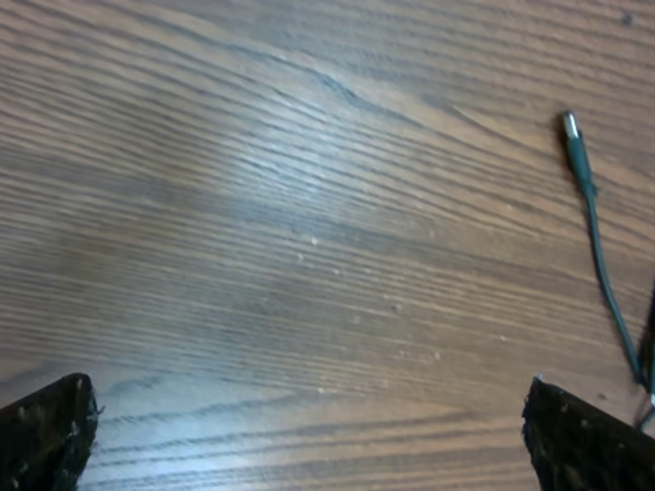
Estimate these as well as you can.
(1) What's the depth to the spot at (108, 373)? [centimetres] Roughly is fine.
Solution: 21 cm
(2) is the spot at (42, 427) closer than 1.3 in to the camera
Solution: nope
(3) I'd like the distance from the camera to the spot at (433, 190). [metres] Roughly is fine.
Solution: 0.23 m
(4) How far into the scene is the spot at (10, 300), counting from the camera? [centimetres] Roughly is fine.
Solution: 19 cm
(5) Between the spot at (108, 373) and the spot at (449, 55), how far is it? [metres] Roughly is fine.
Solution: 0.23 m
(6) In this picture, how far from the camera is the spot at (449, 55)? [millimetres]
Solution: 226 mm
